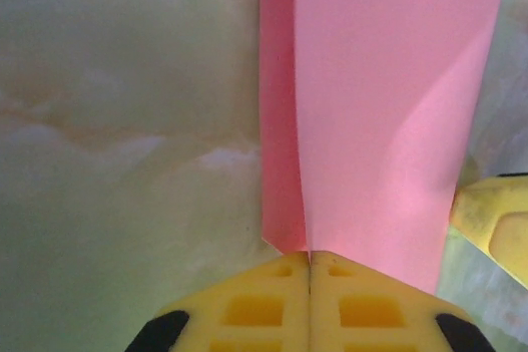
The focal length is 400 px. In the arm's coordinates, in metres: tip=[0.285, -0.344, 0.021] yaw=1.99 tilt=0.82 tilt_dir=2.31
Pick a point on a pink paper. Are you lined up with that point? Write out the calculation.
Pink paper: at (284, 229)
Where the gripper would land if lowered straight down: (293, 237)
Error right in the picture ~ -0.003 m
Error up in the picture ~ 0.003 m
Picture right, in the arm's axes = (cos(yaw), sin(yaw)) = (cos(1.99), sin(1.99)) = (-0.407, 0.913)
Picture up, in the arm's axes = (-sin(yaw), cos(yaw)) = (-0.913, -0.407)
Move = error right * picture right + error up * picture up = -0.003 * (-0.407, 0.913) + 0.003 * (-0.913, -0.407) = (-0.002, -0.004) m
Goal = tip + move = (0.285, -0.344) + (-0.002, -0.004) = (0.283, -0.348) m
Distance to move = sqrt((-0.002)**2 + (-0.004)**2) = 0.004 m
Lined up (within 0.02 m)? 0.004 < 0.02, so yes
